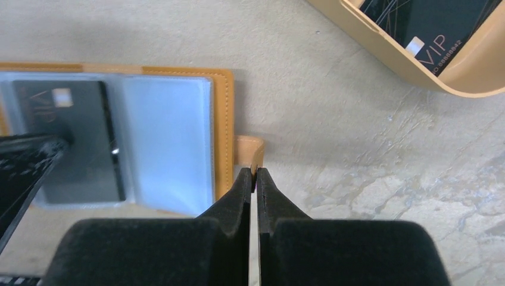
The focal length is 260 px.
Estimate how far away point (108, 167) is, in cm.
17.4
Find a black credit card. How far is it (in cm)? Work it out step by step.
Pixel: (65, 111)
Edges: (58, 81), (83, 203)
Apparent size = √((83 − 58)² + (203 − 81)²) = 125 px
Real size ≈ 8.4 cm
Distance = focal length × real size / apparent size = 260 × 8.4 / 125 = 17.5 cm
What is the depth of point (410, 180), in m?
0.204
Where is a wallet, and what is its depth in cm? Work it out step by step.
Pixel: (186, 152)
Edges: (128, 201), (133, 66)
Apparent size = √((133 − 128)² + (201 − 66)²) = 135 px
Real size ≈ 9.6 cm
Distance = focal length × real size / apparent size = 260 × 9.6 / 135 = 18.5 cm
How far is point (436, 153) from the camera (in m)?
0.196
